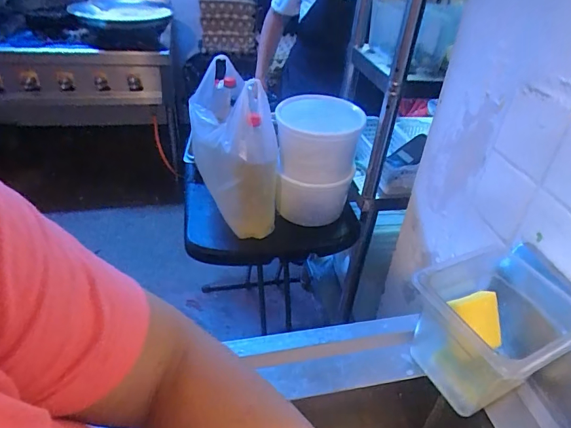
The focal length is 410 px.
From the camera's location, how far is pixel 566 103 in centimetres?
48.6

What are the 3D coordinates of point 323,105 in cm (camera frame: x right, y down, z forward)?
(8.7, -25.1, 93.4)

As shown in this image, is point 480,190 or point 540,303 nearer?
point 540,303

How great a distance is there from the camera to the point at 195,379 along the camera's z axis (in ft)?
0.934

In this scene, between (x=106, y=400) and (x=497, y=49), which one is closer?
(x=106, y=400)

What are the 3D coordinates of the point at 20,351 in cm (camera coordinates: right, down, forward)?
(-12.6, 6.6, 20.2)

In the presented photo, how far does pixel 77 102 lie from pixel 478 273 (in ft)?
7.033

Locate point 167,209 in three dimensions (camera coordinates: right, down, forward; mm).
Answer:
(-556, -23, 1978)

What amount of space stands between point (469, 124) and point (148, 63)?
6.091 feet

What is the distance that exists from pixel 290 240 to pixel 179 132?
151.7 centimetres

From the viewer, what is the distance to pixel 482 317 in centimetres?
52.2

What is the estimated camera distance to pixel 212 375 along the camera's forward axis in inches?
11.40

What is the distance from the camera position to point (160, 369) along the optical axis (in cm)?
27.7

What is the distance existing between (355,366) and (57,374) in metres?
0.411

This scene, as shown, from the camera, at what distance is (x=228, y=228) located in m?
1.020

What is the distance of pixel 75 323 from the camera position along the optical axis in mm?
229

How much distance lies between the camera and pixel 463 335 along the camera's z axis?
17.40 inches

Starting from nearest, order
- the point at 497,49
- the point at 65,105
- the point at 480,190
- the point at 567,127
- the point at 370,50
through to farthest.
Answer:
the point at 567,127, the point at 497,49, the point at 480,190, the point at 370,50, the point at 65,105

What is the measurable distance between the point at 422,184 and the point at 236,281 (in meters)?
1.079

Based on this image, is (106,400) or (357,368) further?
(357,368)

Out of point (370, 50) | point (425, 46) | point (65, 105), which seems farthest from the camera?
point (65, 105)

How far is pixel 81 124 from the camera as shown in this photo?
7.417ft

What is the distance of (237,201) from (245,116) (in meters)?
0.210
